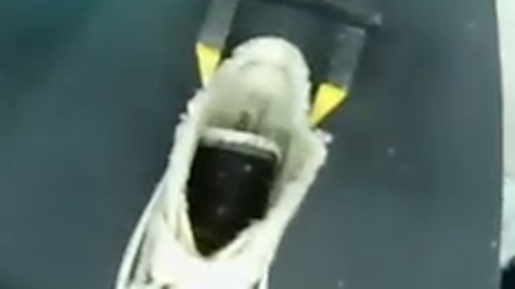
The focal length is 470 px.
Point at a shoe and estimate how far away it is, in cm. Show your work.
Position in the image: (247, 154)
Edges: (153, 197), (278, 244)
Size in pixels = sqrt((278 - 153)^2 + (244 - 197)^2) = 134 px
Real size ≈ 7.6 cm
Distance from the camera = focal length * real size / size in pixels = 470 * 7.6 / 134 = 26.7 cm
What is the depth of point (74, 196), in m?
0.334
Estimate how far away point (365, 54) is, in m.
0.417
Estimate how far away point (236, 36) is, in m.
0.398
